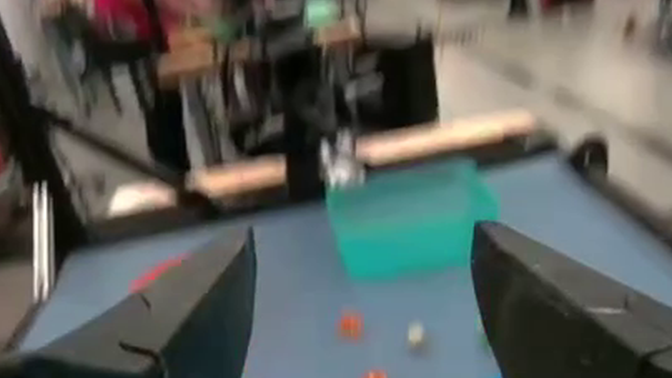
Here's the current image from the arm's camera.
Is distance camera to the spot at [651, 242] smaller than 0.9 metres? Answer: yep
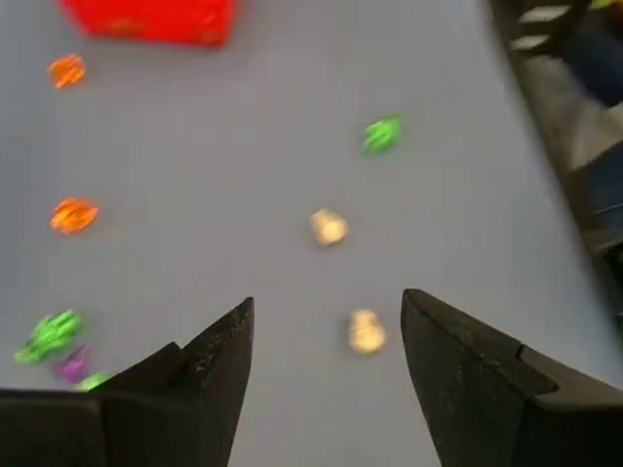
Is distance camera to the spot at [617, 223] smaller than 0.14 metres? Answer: nope
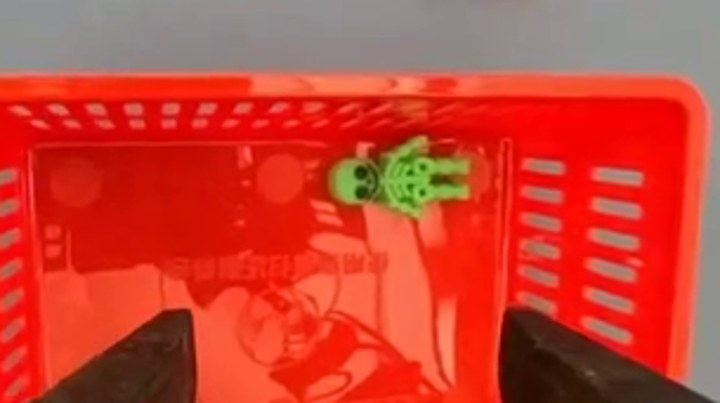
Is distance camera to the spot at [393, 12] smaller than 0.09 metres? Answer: nope
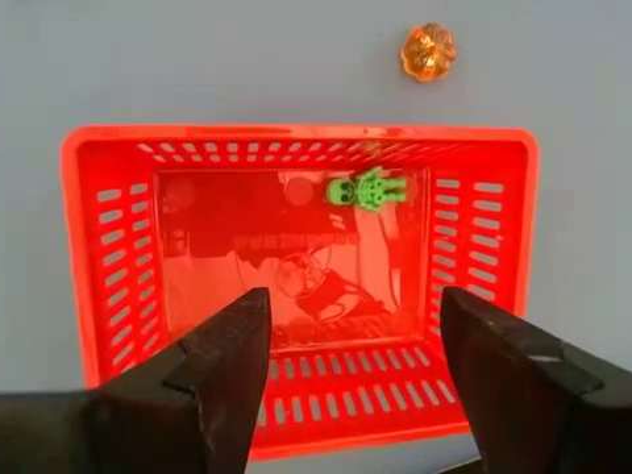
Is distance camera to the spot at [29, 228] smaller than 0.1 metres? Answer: nope
